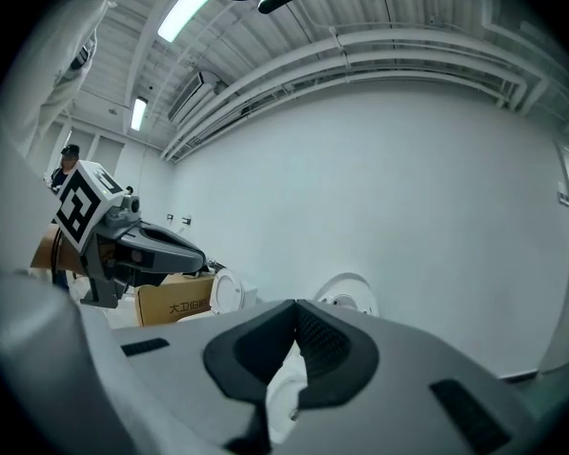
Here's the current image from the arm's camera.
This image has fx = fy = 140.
From this vantage point, how far off is the spot at pixel 263,130?
a: 1.499 meters
b: 1.068 meters
c: 2.105 meters
Answer: a
Depth reading at the spot at pixel 199,185?
a: 3.722 meters
b: 10.386 meters
c: 6.217 meters
d: 2.228 meters
Answer: d
For this image, determine the depth of the spot at pixel 341,162.
a: 0.919 meters
b: 1.972 meters
Answer: a
What's the distance from my viewpoint to the spot at pixel 166,265?
a: 0.059 meters
b: 0.127 meters
c: 0.275 meters
d: 0.027 meters
Answer: b
